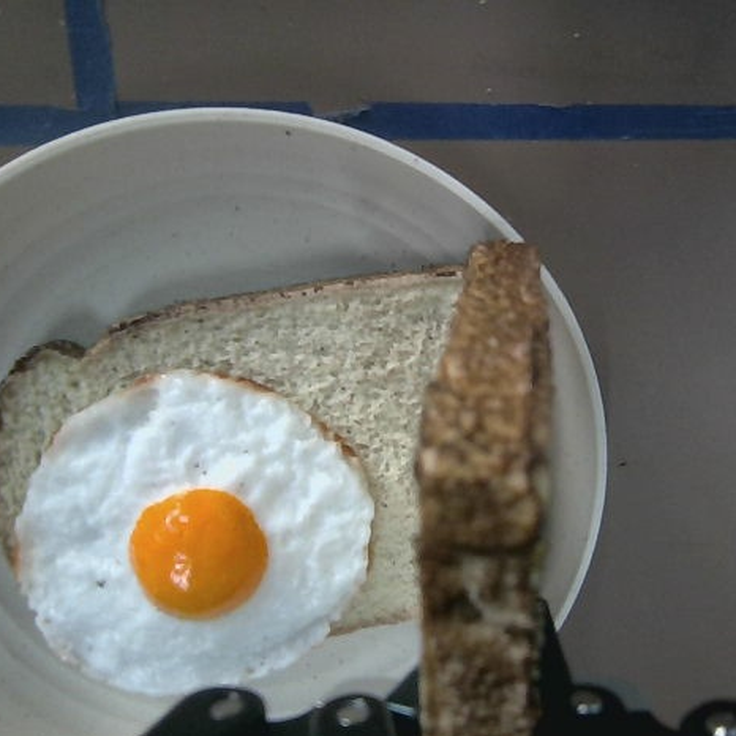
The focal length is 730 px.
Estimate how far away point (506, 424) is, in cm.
8.8
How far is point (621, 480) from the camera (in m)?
0.245
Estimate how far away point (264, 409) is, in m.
0.189
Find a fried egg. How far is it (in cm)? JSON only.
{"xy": [193, 525], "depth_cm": 18.6}
